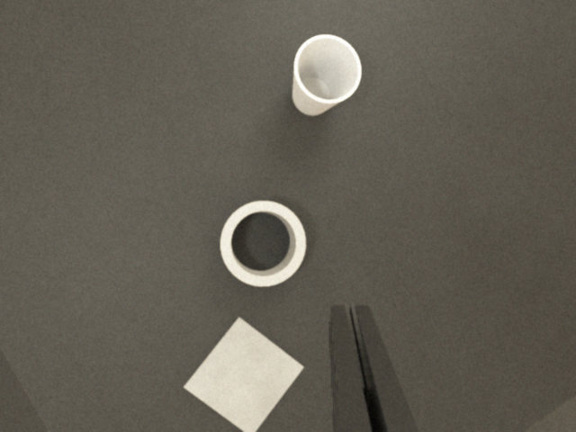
[request] The surface at 391,150 is on the left or the right of the end effector?
[reply] right
[request] Compute the distance between the fingertips and the cup near 324,74. Measure in cm.
[reply] ~39.6 centimeters
[request] how far are the fingertips from the roll of tape near 284,265 in cm?
[reply] ~30.4 centimeters
[request] Report the distance the tile near 244,376 lies ahead of the fingertips along the gripper's heading. Measure in cm.
[reply] ~18.6 centimeters
[request] Is the surface at 391,150 beyond where the jaws end up after a 16 centimeters advance along their pointing direction?
[reply] yep
